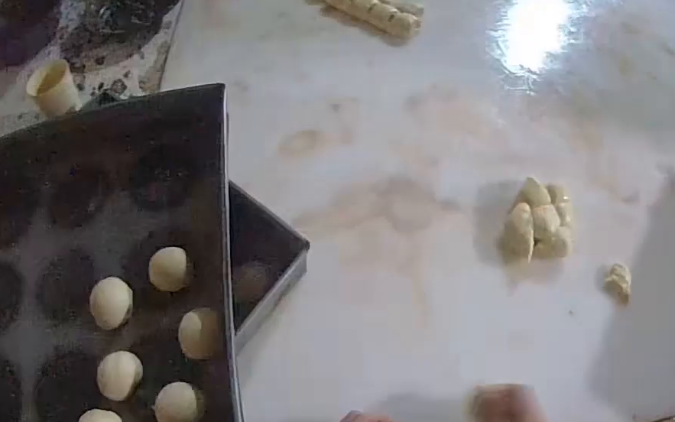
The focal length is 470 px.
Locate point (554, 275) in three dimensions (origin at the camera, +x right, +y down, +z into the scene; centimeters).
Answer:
(28.9, 8.0, 57.8)

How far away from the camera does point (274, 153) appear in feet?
2.15

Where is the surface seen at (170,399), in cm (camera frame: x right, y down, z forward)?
(-16.4, 16.7, 39.9)

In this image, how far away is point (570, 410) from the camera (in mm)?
491

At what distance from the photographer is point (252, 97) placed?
2.319 ft

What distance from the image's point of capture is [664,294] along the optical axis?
0.57 metres

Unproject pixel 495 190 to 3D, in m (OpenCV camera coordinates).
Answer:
(0.221, -0.033, 0.640)

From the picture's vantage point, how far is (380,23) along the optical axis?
782 mm

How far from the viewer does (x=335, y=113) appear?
0.69 metres

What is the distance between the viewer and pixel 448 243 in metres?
0.60

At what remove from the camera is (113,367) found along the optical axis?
1.332ft

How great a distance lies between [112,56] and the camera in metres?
0.77

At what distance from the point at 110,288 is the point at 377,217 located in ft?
1.12

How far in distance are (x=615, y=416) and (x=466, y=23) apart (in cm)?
70.8
